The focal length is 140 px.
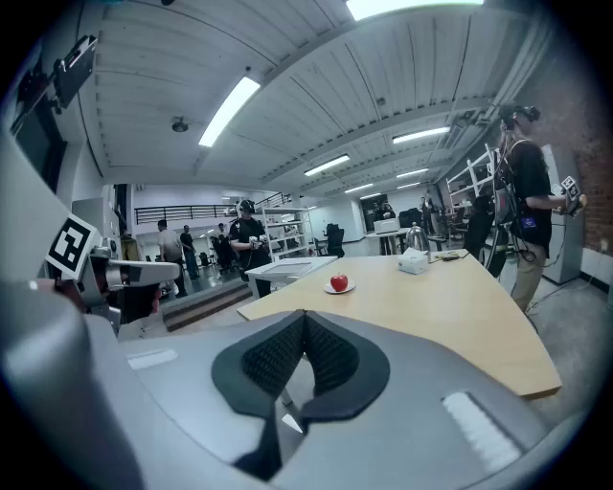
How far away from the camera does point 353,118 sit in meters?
2.021

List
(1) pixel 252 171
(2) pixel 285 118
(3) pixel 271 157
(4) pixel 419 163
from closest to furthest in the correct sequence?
(2) pixel 285 118, (3) pixel 271 157, (1) pixel 252 171, (4) pixel 419 163

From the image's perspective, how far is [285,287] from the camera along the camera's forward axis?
830 mm

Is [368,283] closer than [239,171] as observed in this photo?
Yes

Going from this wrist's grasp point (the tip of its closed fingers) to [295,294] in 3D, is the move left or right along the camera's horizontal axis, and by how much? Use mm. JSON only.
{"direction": "left", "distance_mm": 54}

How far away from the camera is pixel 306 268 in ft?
3.514

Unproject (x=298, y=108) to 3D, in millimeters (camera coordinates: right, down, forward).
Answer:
(-134, -1943, 1694)

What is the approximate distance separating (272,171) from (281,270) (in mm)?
3390

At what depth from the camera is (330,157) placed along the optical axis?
3441 mm

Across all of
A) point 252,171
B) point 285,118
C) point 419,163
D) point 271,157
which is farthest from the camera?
point 419,163

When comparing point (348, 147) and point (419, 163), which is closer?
point (348, 147)

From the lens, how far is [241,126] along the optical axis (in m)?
1.806

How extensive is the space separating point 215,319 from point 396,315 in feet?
8.061

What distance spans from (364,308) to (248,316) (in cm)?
45.8

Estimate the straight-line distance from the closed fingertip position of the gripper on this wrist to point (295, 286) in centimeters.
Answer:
74.6

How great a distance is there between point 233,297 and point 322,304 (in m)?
2.489

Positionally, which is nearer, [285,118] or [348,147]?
[285,118]

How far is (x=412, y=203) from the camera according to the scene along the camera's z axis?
4.522m

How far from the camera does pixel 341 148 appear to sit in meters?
3.065

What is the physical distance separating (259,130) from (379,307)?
2791 mm

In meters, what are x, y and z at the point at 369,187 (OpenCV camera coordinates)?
(2.369, -2.057, 5.140)

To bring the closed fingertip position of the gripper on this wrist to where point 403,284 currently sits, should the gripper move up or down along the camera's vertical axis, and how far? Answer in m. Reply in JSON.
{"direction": "down", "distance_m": 0.135}

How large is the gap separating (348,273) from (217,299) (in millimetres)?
2631

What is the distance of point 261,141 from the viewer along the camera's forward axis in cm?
230.4

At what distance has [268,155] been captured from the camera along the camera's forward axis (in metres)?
2.860

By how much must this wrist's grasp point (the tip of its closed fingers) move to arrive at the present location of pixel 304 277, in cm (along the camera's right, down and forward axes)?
(-1.6, 19.5, 86.0)

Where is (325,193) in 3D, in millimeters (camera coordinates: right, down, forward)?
(692, -1832, 5493)
